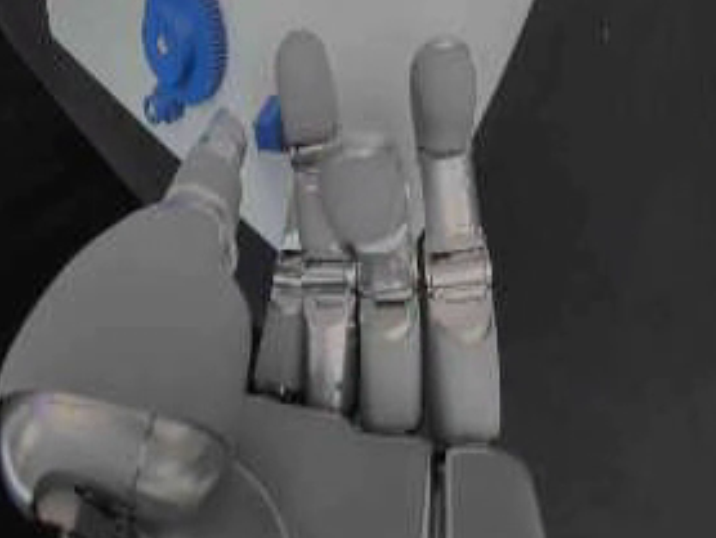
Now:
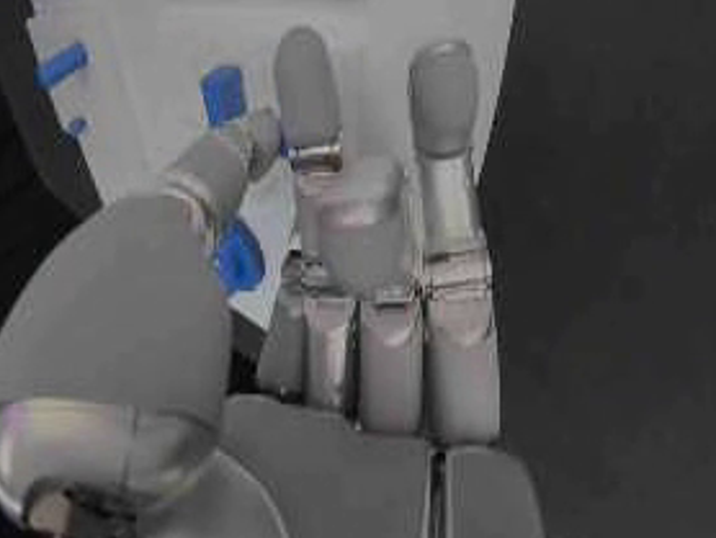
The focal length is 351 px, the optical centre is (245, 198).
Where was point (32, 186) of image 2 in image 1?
out of view
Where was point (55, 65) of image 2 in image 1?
out of view
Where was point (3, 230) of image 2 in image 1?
out of view
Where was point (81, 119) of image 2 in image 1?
out of view
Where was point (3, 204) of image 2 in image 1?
out of view
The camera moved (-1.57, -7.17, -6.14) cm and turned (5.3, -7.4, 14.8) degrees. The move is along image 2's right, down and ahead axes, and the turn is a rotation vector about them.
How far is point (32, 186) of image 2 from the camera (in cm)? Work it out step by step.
In image 1: out of view, so can't triangulate
Depth: about 129.2 cm
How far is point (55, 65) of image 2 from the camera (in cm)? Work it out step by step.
In image 1: out of view, so can't triangulate
Depth: about 21.9 cm
